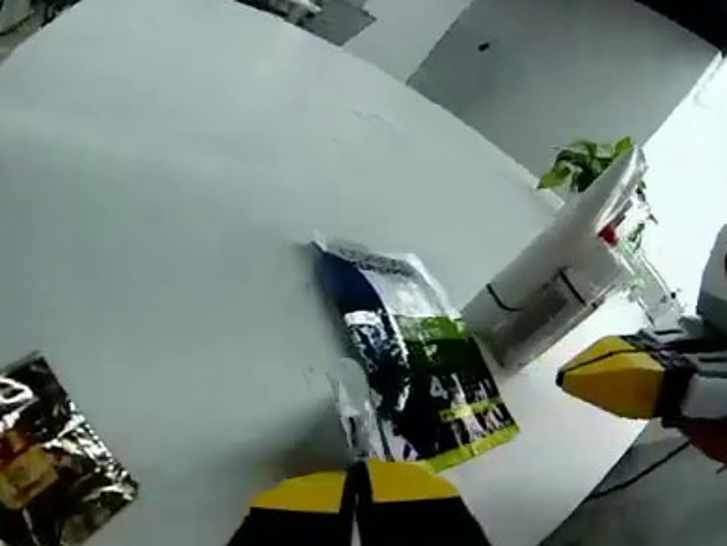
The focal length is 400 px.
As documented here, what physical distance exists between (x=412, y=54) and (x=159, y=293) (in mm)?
3289

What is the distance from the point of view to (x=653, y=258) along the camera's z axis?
2.106 meters

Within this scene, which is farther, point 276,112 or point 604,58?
point 604,58

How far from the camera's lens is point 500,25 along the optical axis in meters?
3.017

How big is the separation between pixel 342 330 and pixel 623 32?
3.541 m

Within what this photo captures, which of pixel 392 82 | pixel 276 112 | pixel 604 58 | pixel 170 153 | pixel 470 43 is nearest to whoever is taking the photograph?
pixel 170 153

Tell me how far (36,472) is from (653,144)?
314.3 centimetres

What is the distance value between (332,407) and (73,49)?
38.0cm

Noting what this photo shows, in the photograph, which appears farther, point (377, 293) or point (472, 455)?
point (377, 293)

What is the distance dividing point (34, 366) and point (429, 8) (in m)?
3.340

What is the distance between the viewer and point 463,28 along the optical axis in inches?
130.17

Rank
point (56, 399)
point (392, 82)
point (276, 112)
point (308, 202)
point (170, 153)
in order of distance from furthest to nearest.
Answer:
point (392, 82) > point (276, 112) > point (308, 202) > point (170, 153) > point (56, 399)

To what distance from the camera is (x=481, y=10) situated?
315.3 centimetres

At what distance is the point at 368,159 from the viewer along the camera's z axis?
42.9cm

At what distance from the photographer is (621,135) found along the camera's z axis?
90.18 inches

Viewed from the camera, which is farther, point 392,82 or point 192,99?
point 392,82

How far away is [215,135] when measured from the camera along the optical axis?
0.275 m

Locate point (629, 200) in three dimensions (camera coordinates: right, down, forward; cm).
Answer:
(20.3, -5.6, 24.6)

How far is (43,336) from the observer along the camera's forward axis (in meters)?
0.108

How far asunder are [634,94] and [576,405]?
118.19 inches

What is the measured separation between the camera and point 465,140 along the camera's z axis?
41.20 inches

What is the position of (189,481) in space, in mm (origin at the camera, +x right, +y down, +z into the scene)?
(-59, 71, 111)

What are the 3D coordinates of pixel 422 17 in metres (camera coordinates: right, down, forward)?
(0.487, -2.031, 2.632)
